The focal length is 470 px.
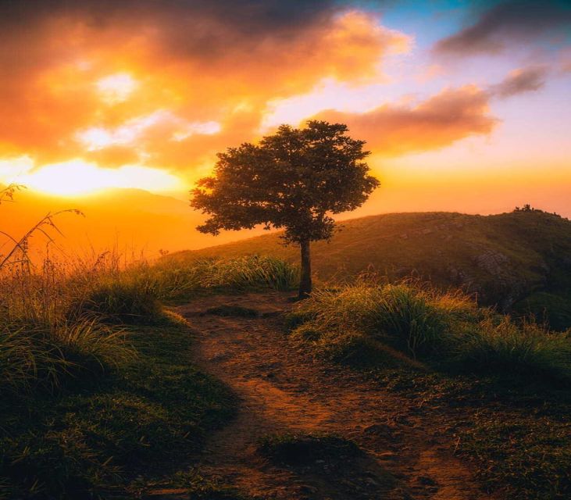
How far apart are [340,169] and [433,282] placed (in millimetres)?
8110

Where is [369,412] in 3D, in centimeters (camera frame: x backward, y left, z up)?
(-619, -109, -212)

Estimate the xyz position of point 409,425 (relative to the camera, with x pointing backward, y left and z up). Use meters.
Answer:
(-5.73, -1.50, -2.12)

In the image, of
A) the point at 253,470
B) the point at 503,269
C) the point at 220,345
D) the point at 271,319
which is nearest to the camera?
the point at 253,470

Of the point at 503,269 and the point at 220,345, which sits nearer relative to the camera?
the point at 220,345

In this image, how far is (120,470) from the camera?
13.2 ft

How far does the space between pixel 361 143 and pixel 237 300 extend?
19.6 ft

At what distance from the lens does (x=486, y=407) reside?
6062 millimetres

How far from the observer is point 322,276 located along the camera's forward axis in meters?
18.9

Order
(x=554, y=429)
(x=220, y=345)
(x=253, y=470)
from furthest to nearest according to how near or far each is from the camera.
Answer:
(x=220, y=345)
(x=554, y=429)
(x=253, y=470)

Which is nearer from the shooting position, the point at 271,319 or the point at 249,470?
the point at 249,470

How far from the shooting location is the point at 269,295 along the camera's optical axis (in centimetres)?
1534

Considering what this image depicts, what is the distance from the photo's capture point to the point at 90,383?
5.73m

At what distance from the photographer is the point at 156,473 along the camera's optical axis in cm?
416

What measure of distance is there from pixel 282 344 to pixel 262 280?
23.2 feet

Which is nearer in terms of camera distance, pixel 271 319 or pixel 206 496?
pixel 206 496

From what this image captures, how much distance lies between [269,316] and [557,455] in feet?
27.9

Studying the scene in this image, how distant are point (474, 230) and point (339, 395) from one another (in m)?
20.0

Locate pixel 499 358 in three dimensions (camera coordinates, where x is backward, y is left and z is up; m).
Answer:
(-7.21, -3.25, -1.66)

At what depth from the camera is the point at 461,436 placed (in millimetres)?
5273

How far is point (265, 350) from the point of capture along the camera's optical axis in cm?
935

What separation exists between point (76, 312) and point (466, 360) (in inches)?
298

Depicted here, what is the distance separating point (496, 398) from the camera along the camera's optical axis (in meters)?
6.26
